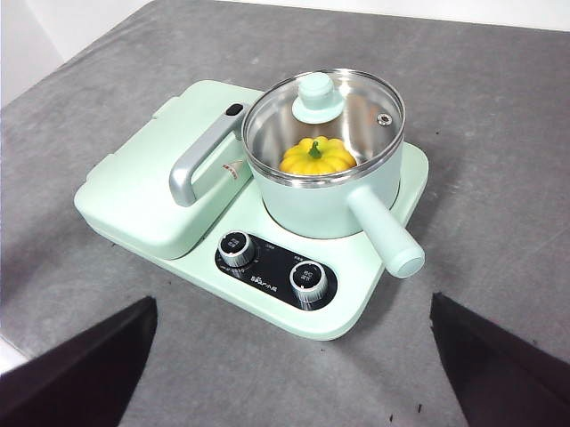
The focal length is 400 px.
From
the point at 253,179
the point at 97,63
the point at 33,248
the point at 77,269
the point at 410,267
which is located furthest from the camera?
the point at 97,63

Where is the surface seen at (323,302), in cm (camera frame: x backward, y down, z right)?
(-36.0, 8.1, 2.8)

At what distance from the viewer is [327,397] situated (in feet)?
1.200

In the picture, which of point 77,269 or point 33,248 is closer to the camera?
point 77,269

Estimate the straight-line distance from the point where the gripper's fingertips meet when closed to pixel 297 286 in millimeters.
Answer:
235

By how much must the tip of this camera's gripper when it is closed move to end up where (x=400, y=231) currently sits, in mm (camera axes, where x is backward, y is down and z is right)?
(-196, -14, 85)

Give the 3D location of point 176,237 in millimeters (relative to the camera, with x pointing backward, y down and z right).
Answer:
(-406, 25, -116)

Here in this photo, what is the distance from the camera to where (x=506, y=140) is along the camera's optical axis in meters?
0.517

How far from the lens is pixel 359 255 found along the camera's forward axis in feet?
1.271

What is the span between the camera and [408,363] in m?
0.372

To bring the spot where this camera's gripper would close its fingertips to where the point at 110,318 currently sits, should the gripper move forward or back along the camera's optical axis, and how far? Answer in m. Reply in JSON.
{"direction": "back", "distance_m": 0.018}

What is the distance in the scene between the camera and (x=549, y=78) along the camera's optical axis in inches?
22.63

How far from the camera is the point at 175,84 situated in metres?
0.740

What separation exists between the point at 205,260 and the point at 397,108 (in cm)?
23.8

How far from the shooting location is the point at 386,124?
0.361 m

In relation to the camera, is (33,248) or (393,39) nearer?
(33,248)

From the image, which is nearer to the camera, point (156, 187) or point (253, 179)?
point (156, 187)

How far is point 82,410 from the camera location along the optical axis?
8.7 centimetres

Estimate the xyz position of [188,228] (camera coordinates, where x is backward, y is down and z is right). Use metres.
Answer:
(-0.412, 0.016, -0.106)

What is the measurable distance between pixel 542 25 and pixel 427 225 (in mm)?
448

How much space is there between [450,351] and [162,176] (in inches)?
15.70

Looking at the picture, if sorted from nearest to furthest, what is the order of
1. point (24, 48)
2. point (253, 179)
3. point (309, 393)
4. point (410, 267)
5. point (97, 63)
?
point (410, 267), point (309, 393), point (253, 179), point (97, 63), point (24, 48)

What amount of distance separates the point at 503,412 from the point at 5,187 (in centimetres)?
74.7

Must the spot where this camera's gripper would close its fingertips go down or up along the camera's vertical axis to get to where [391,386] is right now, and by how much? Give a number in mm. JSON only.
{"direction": "down", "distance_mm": 127}

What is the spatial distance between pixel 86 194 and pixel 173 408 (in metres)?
0.250

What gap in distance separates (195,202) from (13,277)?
29.1cm

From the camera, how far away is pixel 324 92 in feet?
1.113
